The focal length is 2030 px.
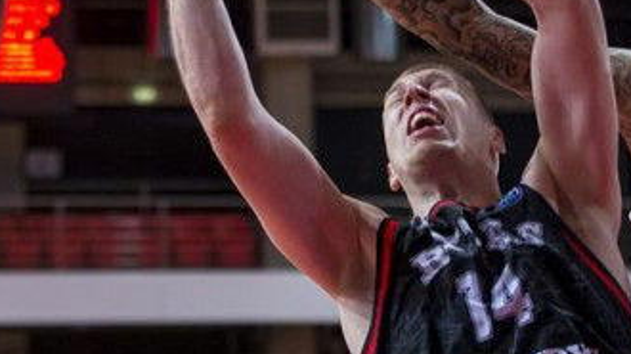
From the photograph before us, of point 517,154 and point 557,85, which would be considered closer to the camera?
point 557,85

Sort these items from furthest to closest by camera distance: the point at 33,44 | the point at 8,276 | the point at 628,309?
1. the point at 8,276
2. the point at 33,44
3. the point at 628,309

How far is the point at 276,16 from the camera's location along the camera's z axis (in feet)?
59.3

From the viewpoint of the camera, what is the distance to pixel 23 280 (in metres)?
16.8

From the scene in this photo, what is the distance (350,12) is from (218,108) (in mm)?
15560

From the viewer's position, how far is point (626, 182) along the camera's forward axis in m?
18.9

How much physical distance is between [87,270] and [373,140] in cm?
347

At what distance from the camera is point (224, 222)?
1808cm

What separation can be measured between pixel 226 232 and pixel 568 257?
14.6m

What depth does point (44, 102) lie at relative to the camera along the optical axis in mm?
12754

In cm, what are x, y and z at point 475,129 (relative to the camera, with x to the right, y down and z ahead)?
(29, -9, 374)

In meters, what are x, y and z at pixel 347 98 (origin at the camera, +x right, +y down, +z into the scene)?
(0.30, -0.75, 19.25)

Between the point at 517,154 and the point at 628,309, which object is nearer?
the point at 628,309

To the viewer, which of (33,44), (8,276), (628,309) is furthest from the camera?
(8,276)

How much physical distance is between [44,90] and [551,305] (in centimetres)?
971

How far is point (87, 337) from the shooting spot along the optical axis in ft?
63.6

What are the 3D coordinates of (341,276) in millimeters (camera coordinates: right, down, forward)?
(45, 175, 3569)

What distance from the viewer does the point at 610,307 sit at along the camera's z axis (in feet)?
11.1

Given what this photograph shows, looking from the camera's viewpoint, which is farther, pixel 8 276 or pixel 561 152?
pixel 8 276

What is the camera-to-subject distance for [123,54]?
19211 millimetres

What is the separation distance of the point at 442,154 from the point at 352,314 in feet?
1.12

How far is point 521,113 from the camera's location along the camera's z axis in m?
19.2

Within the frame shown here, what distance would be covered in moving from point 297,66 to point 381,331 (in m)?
15.2
